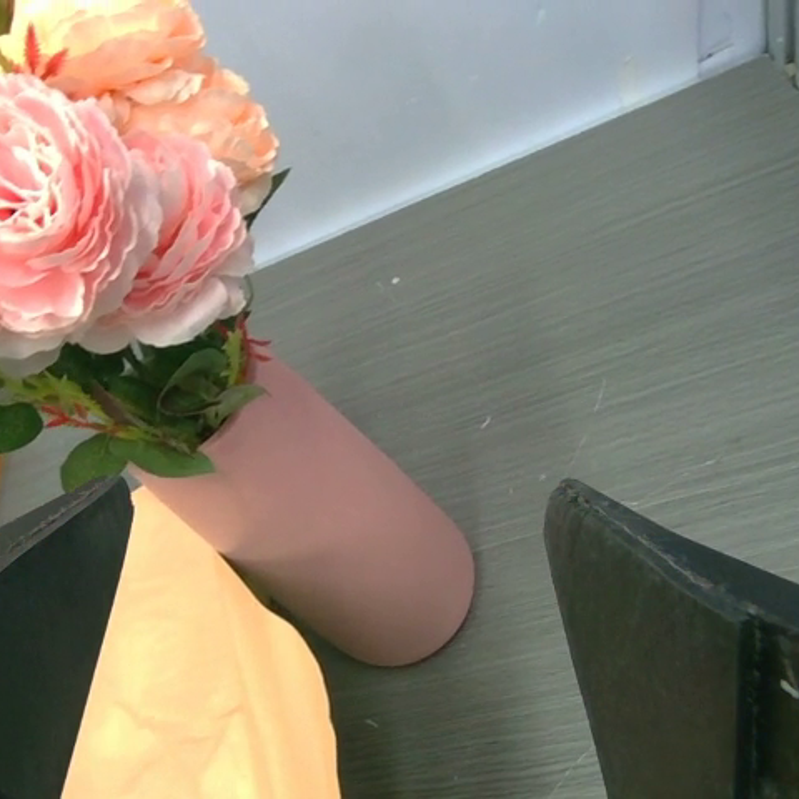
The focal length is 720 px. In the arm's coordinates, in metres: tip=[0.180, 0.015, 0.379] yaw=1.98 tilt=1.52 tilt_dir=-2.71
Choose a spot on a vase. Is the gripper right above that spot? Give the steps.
Vase: at (312, 511)
Where the gripper would land: (630, 779)
Gap right in the image ≈ -0.101 m
Gap up in the image ≈ 0.102 m
Image right, in the arm's axes = (cos(yaw), sin(yaw)) = (cos(1.98), sin(1.98)) = (-0.398, 0.917)
Image up, in the arm's axes = (-sin(yaw), cos(yaw)) = (-0.917, -0.398)
Move = gap right × image right + gap up × image up = -0.101 × (-0.398, 0.917) + 0.102 × (-0.917, -0.398) = (-0.053, -0.133) m
Goal = tip + move = (0.180, 0.015) + (-0.053, -0.133) = (0.127, -0.118) m
Distance to move = √((-0.053)² + (-0.133)²) = 0.143 m
Lined up (within 0.02 m)? 0.143 ≥ 0.02, so no
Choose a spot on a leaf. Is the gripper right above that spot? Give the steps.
Leaf: at (4, 428)
Where the gripper would land: (630, 779)
Gap right in the image ≈ -0.130 m
Gap up in the image ≈ 0.065 m
Image right, in the arm's axes = (cos(yaw), sin(yaw)) = (cos(1.98), sin(1.98)) = (-0.398, 0.917)
Image up, in the arm's axes = (-sin(yaw), cos(yaw)) = (-0.917, -0.398)
Move = gap right × image right + gap up × image up = -0.130 × (-0.398, 0.917) + 0.065 × (-0.917, -0.398) = (-0.008, -0.145) m
Goal = tip + move = (0.180, 0.015) + (-0.008, -0.145) = (0.172, -0.130) m
Distance to move = √((-0.008)² + (-0.145)²) = 0.145 m
Lined up (within 0.02 m)? 0.145 ≥ 0.02, so no
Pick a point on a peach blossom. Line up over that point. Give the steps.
Peach blossom: at (24, 187)
Where the gripper would land: (630, 779)
Gap right in the image ≈ -0.065 m
Gap up in the image ≈ 0.084 m
Image right, in the arm's axes = (cos(yaw), sin(yaw)) = (cos(1.98), sin(1.98)) = (-0.398, 0.917)
Image up, in the arm's axes = (-sin(yaw), cos(yaw)) = (-0.917, -0.398)
Move = gap right × image right + gap up × image up = -0.065 × (-0.398, 0.917) + 0.084 × (-0.917, -0.398) = (-0.051, -0.093) m
Goal = tip + move = (0.180, 0.015) + (-0.051, -0.093) = (0.129, -0.078) m
Distance to move = √((-0.051)² + (-0.093)²) = 0.106 m
Lined up to begin with (within 0.02 m)? 0.106 ≥ 0.02, so no
